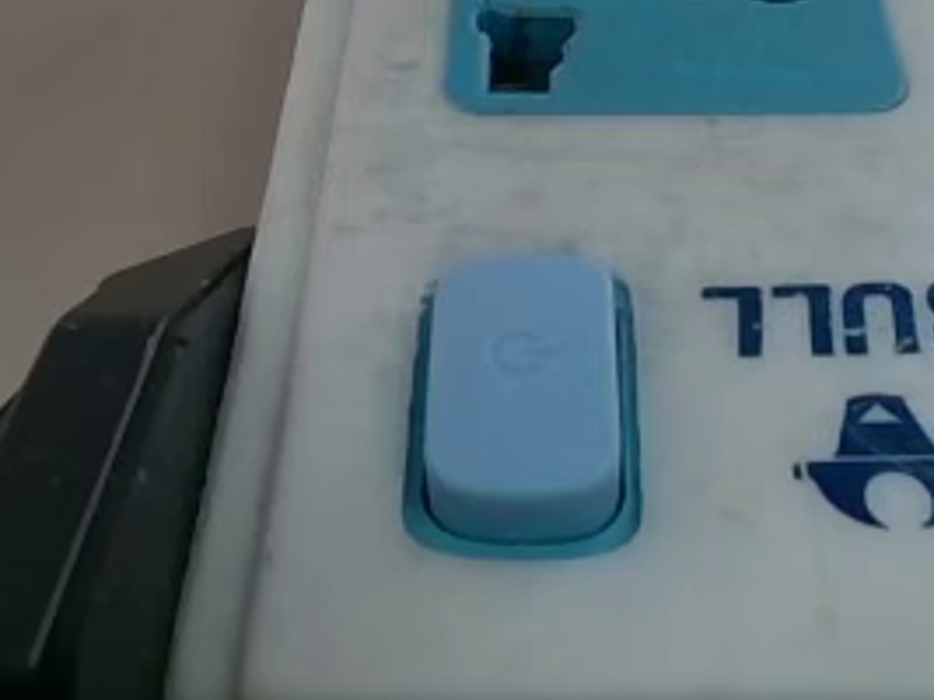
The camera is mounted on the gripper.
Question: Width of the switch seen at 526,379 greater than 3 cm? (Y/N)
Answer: N

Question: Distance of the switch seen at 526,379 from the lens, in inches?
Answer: 3.0 in

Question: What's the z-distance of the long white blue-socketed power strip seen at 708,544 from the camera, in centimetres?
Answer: 7.3 cm

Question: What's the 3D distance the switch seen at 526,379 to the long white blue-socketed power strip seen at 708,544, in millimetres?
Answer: 13 mm

